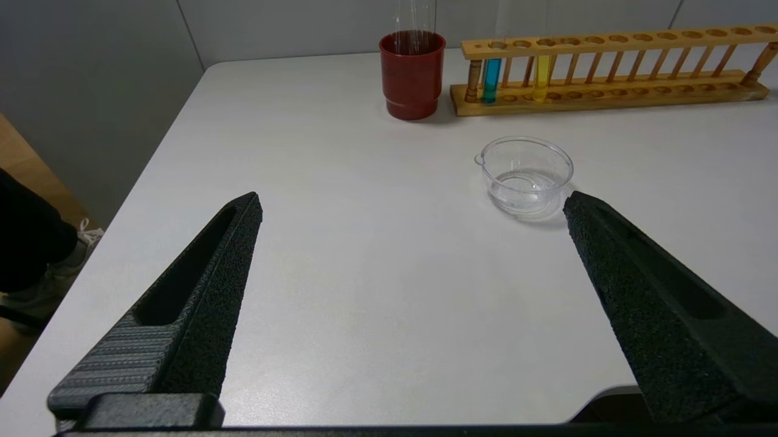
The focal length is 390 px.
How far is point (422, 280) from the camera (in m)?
0.34
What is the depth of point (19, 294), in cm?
103.9
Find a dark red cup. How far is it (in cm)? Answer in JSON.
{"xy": [411, 71], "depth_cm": 46.6}
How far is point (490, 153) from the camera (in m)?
0.42
